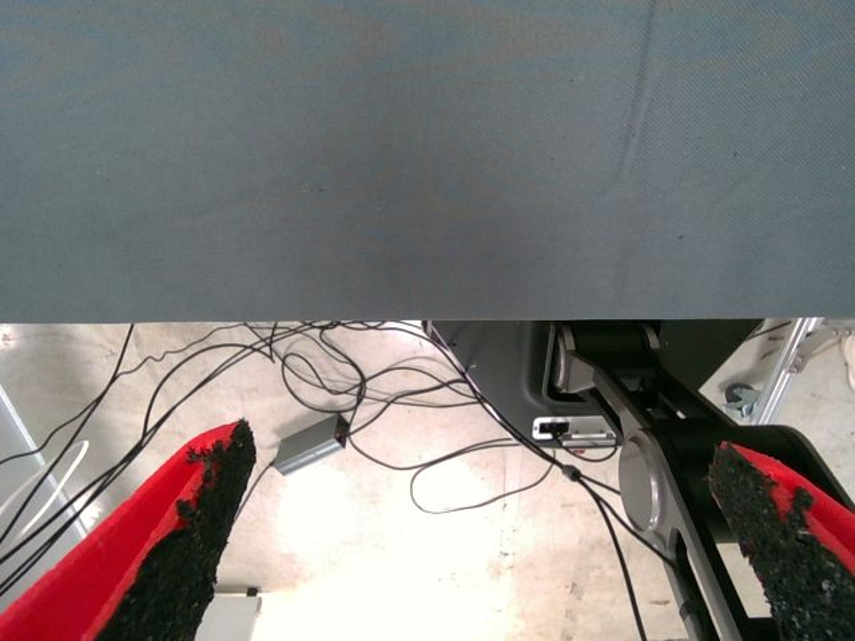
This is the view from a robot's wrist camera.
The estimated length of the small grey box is 24 cm.
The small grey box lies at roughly 145 cm from the camera.
